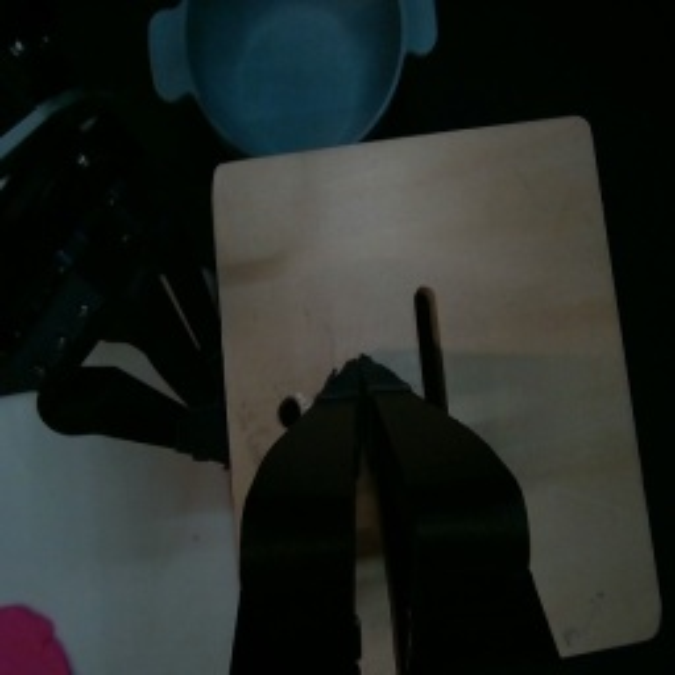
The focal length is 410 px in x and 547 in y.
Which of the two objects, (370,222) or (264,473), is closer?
(264,473)

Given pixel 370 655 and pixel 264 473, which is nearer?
pixel 264 473

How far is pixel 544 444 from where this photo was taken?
14.0 centimetres

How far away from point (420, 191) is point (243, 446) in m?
0.092

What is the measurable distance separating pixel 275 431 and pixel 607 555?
0.386 ft

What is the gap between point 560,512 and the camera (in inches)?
5.45

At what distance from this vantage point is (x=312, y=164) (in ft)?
0.489

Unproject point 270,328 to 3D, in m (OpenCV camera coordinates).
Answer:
(-0.022, -0.003, 0.144)

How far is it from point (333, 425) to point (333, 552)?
0.030m

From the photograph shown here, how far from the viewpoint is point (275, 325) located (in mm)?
144

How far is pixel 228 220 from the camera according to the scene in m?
0.147

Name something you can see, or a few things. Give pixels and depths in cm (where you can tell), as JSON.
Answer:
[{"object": "bowl", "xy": [275, 67]}, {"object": "wooden box", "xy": [502, 291], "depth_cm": 14.4}]

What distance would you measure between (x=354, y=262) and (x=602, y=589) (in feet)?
0.391

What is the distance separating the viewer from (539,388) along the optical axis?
5.56 inches

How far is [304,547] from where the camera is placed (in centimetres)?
7.1

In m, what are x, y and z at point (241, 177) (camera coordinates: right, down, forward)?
(-0.034, -0.043, 0.148)

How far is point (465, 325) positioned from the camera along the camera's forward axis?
0.142 metres
